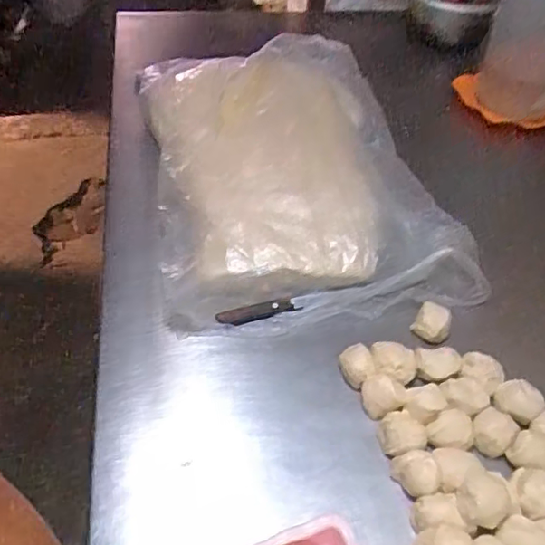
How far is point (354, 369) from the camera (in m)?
0.620
